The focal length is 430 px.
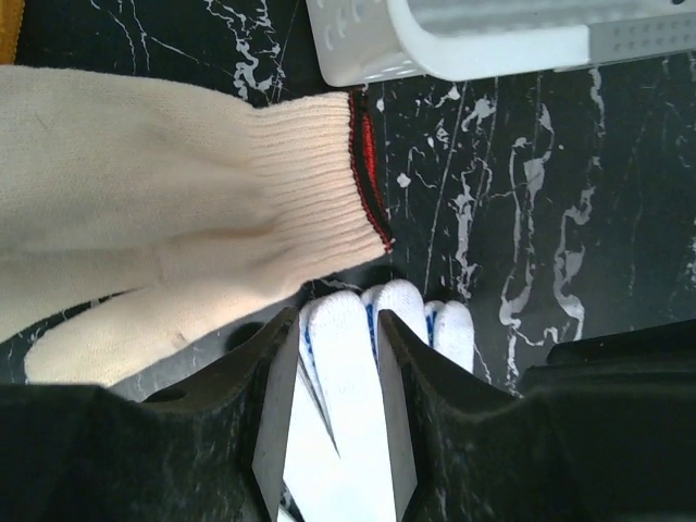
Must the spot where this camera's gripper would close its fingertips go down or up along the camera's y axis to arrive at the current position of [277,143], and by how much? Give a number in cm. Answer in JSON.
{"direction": "up", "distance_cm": 6.8}

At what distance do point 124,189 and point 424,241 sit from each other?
0.447ft

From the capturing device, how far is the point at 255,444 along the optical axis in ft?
0.262

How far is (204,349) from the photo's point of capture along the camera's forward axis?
7.36 inches

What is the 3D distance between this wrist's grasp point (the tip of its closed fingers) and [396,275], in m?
0.071

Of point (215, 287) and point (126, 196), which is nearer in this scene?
point (126, 196)

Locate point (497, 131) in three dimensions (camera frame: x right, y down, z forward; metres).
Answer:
(0.081, -0.069, 0.218)

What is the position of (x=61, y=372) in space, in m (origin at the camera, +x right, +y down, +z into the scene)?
(-0.110, 0.042, 0.166)

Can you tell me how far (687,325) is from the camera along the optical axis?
176 millimetres

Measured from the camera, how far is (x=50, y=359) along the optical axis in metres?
0.164

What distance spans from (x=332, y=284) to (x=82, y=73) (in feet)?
0.418

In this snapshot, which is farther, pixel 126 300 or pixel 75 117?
pixel 126 300

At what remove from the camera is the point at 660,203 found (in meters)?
0.269

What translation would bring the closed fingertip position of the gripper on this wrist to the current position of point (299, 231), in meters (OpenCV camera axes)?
(-0.016, -0.033, 0.031)

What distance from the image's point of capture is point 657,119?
0.255 metres

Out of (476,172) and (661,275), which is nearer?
(476,172)

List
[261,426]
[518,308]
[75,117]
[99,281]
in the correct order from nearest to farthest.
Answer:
[261,426] < [75,117] < [99,281] < [518,308]

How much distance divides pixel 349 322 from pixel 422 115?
103 mm

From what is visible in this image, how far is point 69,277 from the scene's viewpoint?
0.160 metres

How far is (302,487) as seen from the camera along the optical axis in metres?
0.202

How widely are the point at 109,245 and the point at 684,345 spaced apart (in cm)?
22.8

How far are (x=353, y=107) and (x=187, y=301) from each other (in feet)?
0.346

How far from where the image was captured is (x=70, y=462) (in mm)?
32

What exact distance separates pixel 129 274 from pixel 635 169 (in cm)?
28.4

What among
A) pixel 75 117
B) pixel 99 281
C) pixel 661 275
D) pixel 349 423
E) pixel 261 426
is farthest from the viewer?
pixel 661 275

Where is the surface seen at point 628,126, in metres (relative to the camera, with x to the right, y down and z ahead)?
(0.170, -0.081, 0.248)

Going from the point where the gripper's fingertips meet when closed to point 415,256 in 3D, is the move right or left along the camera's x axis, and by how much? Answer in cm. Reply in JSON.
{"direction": "right", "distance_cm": 3.9}
